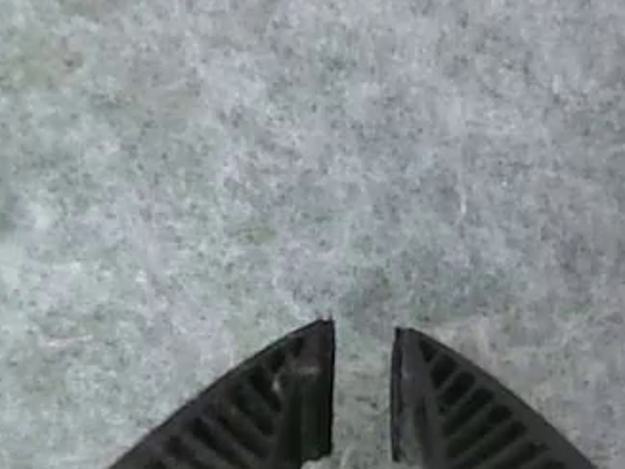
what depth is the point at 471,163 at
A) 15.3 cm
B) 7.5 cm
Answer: A
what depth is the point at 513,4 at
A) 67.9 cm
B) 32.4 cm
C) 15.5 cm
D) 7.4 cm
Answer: C
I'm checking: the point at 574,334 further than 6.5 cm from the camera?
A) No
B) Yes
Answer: B
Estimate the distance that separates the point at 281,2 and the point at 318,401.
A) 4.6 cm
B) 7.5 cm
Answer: B
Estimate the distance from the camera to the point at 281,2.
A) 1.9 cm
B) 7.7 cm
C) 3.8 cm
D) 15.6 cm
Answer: D
